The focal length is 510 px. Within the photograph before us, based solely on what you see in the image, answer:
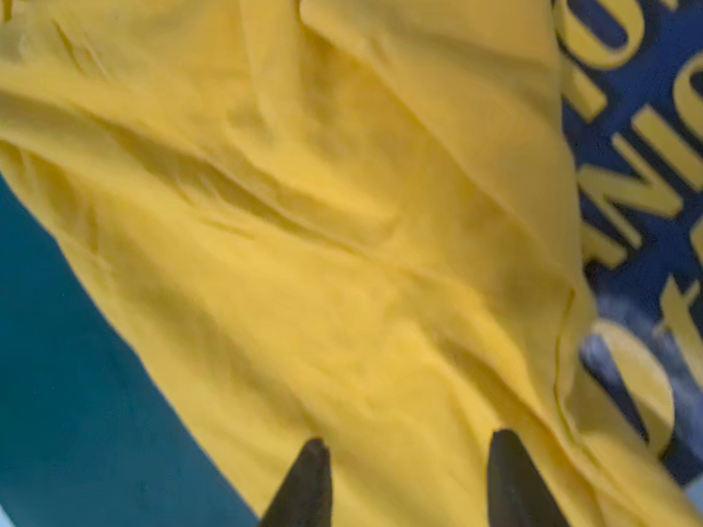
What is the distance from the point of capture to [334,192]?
14.8cm

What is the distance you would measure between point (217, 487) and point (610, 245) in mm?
153

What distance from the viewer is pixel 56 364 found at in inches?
8.72

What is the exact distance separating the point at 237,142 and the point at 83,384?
0.12m

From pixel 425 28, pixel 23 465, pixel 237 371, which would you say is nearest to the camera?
pixel 425 28

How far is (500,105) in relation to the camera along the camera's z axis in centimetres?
12.0

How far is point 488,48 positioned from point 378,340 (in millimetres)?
82

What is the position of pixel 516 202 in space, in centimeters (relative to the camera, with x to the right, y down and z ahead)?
(4.1, -1.5, 12.3)

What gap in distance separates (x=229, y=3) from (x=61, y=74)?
7.3cm

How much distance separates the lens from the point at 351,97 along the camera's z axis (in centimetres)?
14.0

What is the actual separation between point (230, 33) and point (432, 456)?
13.2 centimetres

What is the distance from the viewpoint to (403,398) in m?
0.15

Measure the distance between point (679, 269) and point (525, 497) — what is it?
0.07 meters

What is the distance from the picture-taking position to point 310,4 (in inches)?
5.05

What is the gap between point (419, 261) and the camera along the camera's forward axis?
0.14m

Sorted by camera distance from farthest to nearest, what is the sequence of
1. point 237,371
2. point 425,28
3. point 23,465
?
point 23,465, point 237,371, point 425,28

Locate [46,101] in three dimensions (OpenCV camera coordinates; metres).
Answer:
(-0.109, -0.056, 0.188)

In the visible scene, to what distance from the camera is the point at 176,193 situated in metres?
0.17

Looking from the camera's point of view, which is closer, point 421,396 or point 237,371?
point 421,396

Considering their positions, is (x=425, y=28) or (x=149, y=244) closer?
(x=425, y=28)

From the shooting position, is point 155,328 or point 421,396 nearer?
point 421,396

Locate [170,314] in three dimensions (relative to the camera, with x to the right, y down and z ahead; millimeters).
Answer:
(-60, 14, 183)

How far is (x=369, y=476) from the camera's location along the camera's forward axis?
164 mm
